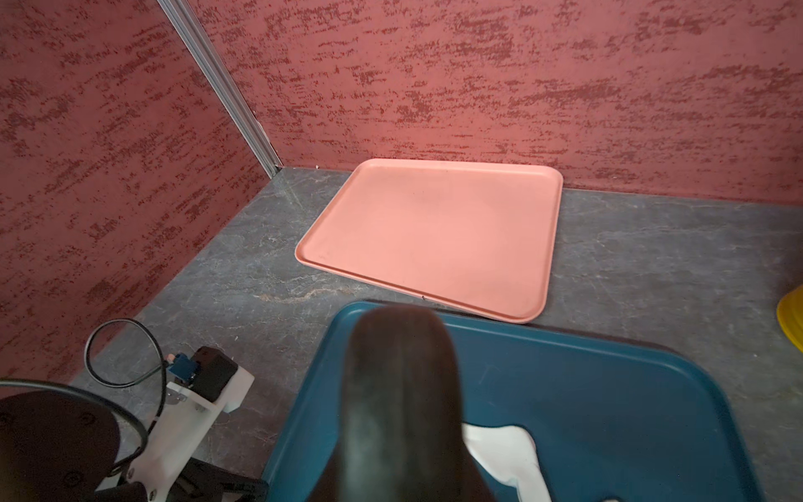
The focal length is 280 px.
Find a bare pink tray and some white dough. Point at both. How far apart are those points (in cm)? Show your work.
Bare pink tray: pixel (434, 229), depth: about 43.8 cm
White dough: pixel (508, 453), depth: about 24.1 cm
Offset across the image: about 19.2 cm
Depth offset = 43.8 - 24.1 = 19.7 cm
Distance = sqrt(offset across the image^2 + depth offset^2) = sqrt(19.2^2 + 19.7^2) = 27.5 cm
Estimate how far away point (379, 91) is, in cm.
48.2
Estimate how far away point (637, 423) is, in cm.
23.6
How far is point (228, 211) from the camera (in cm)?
68.0
